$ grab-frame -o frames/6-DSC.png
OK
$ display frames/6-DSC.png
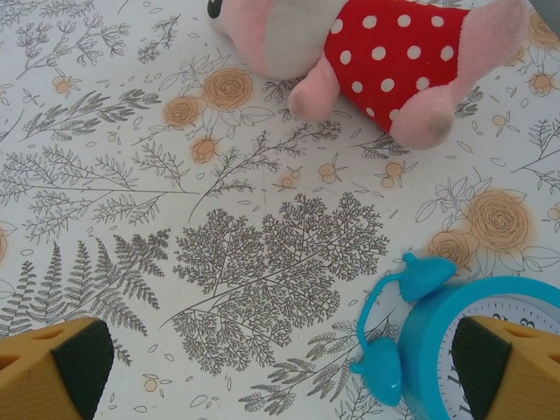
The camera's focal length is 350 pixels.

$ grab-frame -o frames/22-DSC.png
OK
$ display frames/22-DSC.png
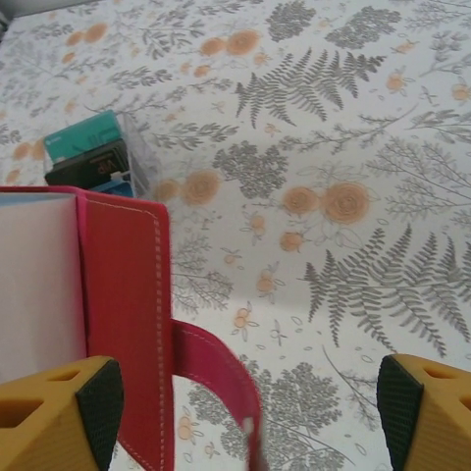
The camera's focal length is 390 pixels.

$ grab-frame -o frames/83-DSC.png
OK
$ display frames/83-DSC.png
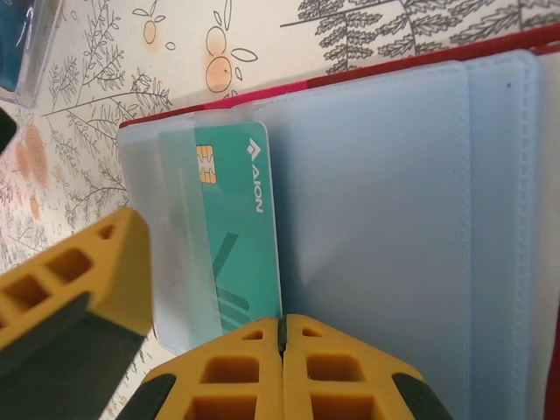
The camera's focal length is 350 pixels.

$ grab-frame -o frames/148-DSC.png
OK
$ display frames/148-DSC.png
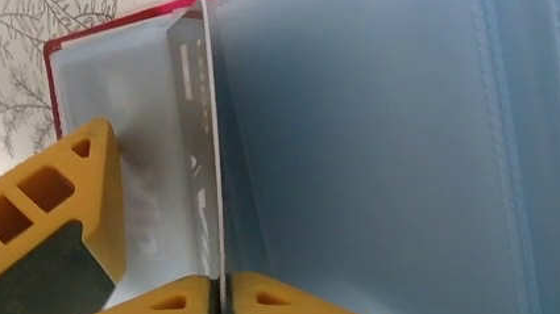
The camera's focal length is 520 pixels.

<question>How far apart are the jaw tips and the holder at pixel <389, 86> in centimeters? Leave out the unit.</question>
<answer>4.9</answer>
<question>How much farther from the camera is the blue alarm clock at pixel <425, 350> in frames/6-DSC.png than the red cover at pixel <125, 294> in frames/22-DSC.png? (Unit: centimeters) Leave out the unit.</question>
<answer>3.6</answer>
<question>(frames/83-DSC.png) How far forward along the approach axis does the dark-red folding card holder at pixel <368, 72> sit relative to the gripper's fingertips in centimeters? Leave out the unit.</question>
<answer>1.5</answer>
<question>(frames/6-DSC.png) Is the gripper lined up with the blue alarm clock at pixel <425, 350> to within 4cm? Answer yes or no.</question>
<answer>No.</answer>
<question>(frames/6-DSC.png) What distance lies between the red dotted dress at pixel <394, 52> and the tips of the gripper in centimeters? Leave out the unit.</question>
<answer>18.4</answer>
